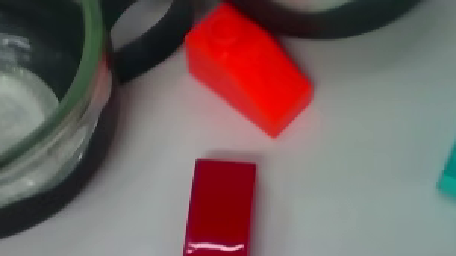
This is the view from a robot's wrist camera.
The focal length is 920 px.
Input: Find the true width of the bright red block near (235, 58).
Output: Around 2 cm
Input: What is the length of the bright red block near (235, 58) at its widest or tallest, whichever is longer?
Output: Around 3 cm
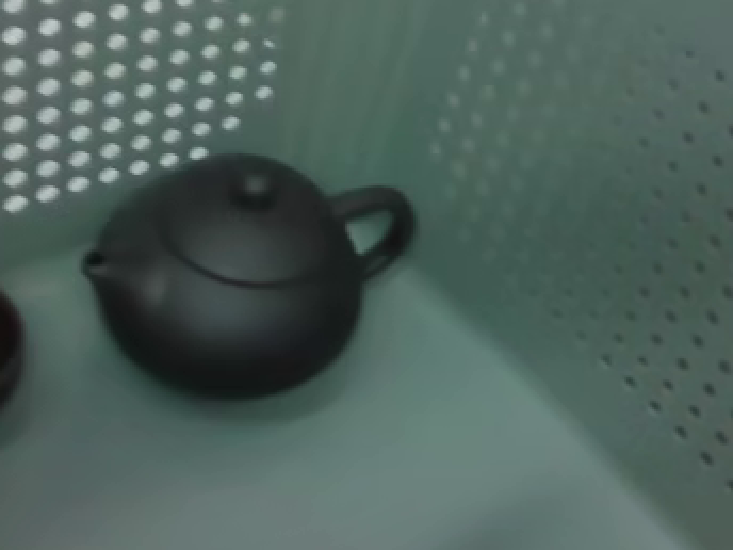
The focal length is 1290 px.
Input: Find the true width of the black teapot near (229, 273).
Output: Around 8 cm
